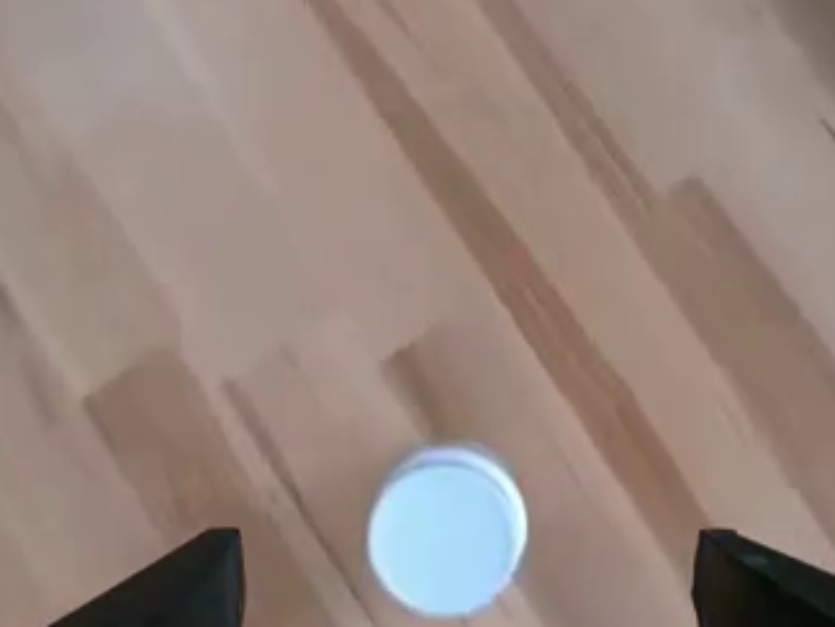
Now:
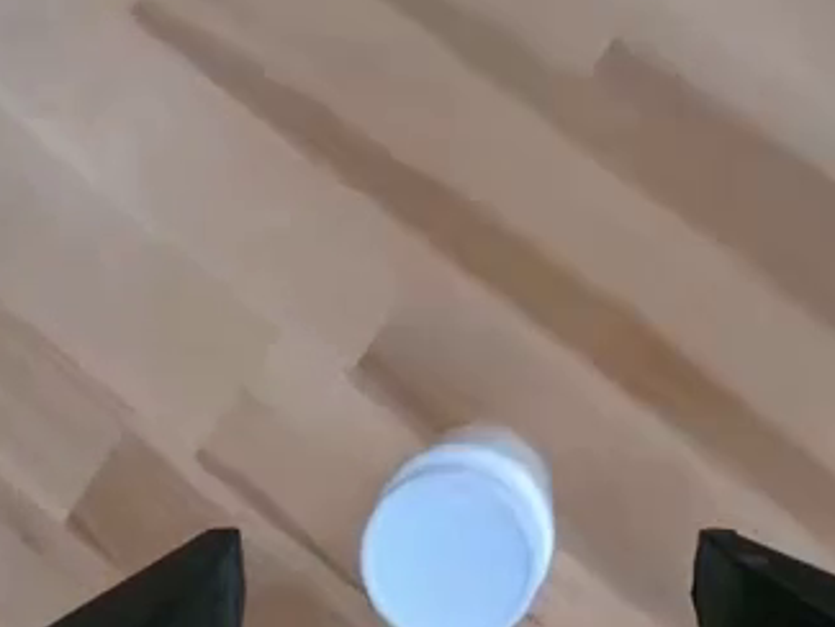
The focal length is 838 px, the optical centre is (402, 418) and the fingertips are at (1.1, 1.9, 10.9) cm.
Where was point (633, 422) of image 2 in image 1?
[600, 480]
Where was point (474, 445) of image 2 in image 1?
[476, 456]
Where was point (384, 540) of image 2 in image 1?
[395, 507]
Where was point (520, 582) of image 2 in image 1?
[498, 569]
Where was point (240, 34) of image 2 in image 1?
[391, 50]
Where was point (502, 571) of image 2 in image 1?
[486, 556]
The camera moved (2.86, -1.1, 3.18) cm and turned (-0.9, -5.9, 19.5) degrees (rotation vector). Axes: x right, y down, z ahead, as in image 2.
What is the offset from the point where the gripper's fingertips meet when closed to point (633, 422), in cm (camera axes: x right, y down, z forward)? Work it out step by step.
Same point in image 1: (600, 480)
Lens distortion: small
Without the rotation = (600, 480) rotated by (0.9, 5.9, -19.5) degrees = (700, 382)
Shift in x = 700 − 633 = 67 px
Pixels from centre = 700 − 402 = 298 px
Depth = (focal length × move right − pixels from centre × move ahead) ÷ shift = (838 × 2.86 − 298 × 3.18) ÷ 67 = (2396.68 − 947.64) ÷ 67 = 1449.04 ÷ 67 = 21.6 cm
Right of the camera = (x − centre x) × depth ÷ focal length = (633 − 402) × 21.6 ÷ 838 = 6.0 cm
Down from the camera = (y − centre y) × depth ÷ focal length = (422 − 418) × 21.6 ÷ 838 = 0.1 cm
From the fingertips = (right, down, depth) − fingertips = (6.0, 0.1, 21.6) − (1.1, 1.9, 10.9) = (4.9, -1.8, 10.7) cm
Would the fingertips close on that exact spot? no
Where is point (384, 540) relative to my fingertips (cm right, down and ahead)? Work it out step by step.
Same point in image 1: (395, 507)
Lens distortion: small
Without the rotation = (395, 507) rotated by (0.9, 5.9, -19.5) degrees = (508, 477)
Shift in x = 508 − 384 = 124 px
Pixels from centre = 508 − 402 = 106 px
Depth = (focal length × move right − pixels from centre × move ahead) ÷ shift = (838 × 2.86 − 106 × 3.18) ÷ 124 = (2396.68 − 337.08) ÷ 124 = 2059.6 ÷ 124 = 16.6 cm
Right of the camera = (x − centre x) × depth ÷ focal length = (384 − 402) × 16.6 ÷ 838 = -0.4 cm
Down from the camera = (y − centre y) × depth ÷ focal length = (540 − 418) × 16.6 ÷ 838 = 2.4 cm
From the fingertips = (right, down, depth) − fingertips = (-0.4, 2.4, 16.6) − (1.1, 1.9, 10.9) = (-1.5, 0.5, 5.7) cm
Would the fingertips close on that exact spot? no
